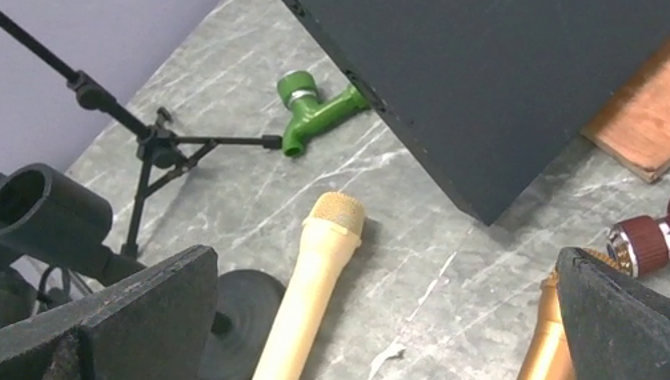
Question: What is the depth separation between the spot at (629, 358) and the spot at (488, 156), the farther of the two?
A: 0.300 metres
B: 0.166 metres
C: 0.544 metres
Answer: A: 0.300 metres

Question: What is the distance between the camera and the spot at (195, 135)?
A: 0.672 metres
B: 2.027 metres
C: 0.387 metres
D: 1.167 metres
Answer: A: 0.672 metres

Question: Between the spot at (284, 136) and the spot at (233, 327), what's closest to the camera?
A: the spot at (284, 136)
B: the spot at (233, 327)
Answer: B: the spot at (233, 327)

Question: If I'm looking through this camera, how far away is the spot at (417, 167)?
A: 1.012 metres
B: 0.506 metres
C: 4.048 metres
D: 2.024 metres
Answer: B: 0.506 metres

